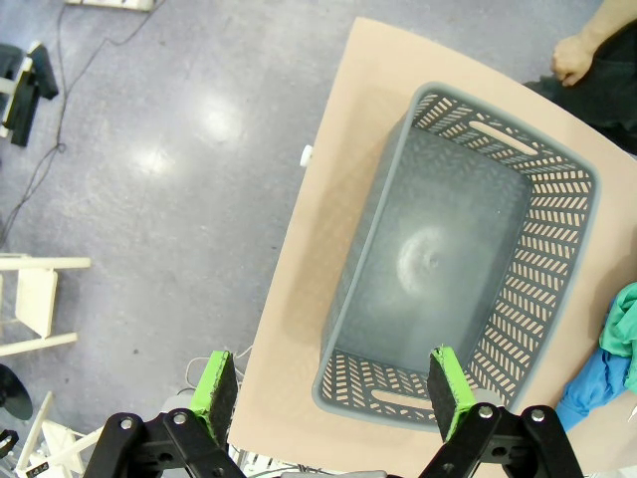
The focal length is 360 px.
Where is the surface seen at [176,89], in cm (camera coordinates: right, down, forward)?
(-53.2, -57.4, 121.4)

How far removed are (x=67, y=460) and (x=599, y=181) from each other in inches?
75.82

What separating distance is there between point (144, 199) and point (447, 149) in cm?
118.1

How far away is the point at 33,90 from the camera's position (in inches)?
45.96

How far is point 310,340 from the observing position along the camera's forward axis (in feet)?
1.405

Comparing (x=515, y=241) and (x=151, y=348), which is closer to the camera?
(x=515, y=241)

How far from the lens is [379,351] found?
42.9 cm

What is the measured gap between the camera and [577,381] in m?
0.438

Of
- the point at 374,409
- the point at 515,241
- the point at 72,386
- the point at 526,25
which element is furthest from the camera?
the point at 72,386

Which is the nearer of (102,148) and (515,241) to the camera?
(515,241)

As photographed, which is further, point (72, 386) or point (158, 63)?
point (72, 386)

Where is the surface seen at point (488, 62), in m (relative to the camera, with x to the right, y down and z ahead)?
(0.681, -0.715, 1.212)

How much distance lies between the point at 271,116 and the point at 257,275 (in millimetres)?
574

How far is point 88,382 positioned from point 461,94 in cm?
177.7

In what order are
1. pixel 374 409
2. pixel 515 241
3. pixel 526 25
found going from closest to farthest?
pixel 374 409 → pixel 515 241 → pixel 526 25

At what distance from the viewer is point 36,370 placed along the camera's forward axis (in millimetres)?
1342

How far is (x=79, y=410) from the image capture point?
1.367m

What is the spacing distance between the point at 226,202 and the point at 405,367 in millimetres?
983

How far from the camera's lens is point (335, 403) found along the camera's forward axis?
30.8 cm

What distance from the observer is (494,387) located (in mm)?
357

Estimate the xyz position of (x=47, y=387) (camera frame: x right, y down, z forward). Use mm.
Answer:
(-1367, 740, 1353)

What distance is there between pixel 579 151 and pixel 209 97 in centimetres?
118.9

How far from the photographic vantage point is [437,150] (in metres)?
0.396
